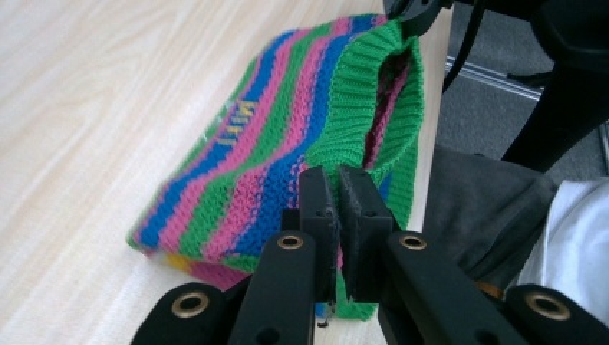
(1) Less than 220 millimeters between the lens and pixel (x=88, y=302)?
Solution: Yes
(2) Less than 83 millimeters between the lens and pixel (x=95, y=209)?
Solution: No
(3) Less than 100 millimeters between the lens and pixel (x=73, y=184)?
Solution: No
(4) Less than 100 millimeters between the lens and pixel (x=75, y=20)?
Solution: No
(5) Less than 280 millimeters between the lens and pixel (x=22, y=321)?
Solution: Yes
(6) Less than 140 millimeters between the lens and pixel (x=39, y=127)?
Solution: No
